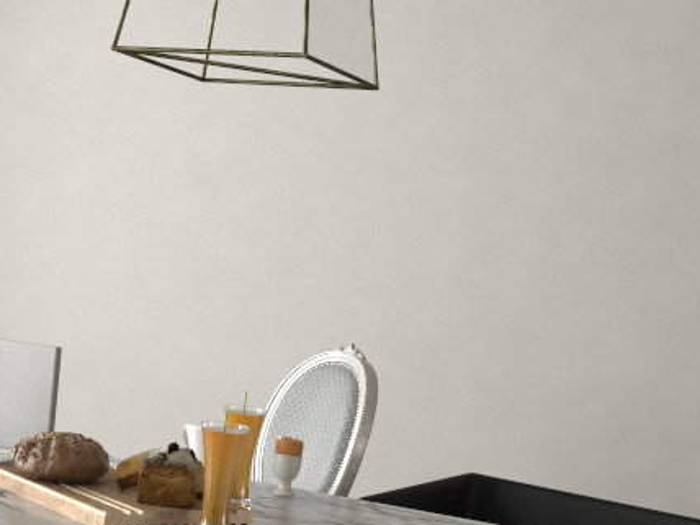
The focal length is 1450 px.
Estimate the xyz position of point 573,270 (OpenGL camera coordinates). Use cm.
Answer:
(70, -3, -472)

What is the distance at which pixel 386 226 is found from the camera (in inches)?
194

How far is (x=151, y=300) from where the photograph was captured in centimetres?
523

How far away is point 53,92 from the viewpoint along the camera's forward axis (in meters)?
5.40

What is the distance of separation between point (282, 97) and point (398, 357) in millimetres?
995

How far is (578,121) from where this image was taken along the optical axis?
186 inches

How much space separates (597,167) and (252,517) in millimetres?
2782

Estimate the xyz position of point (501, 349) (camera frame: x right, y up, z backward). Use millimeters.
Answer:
(486, -282, -4783)

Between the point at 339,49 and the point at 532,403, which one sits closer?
the point at 339,49

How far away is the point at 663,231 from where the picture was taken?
4.63 metres

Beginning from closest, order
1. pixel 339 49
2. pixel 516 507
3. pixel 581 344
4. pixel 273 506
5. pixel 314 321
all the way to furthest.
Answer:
1. pixel 339 49
2. pixel 273 506
3. pixel 516 507
4. pixel 581 344
5. pixel 314 321

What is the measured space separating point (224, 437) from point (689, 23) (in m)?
3.03

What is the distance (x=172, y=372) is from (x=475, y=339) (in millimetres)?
1115

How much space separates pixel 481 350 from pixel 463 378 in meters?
0.11

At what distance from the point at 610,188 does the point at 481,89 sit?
54cm

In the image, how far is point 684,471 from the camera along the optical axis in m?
4.58

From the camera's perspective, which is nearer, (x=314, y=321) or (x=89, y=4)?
(x=314, y=321)

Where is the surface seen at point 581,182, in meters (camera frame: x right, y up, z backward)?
(0.73, 0.25, -4.72)

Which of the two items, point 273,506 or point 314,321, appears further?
point 314,321

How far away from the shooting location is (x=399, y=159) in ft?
16.2

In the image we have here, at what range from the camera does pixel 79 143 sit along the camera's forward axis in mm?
5353

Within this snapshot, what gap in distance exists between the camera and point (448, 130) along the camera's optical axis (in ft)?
16.0

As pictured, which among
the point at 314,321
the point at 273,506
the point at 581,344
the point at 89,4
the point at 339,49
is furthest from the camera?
the point at 89,4
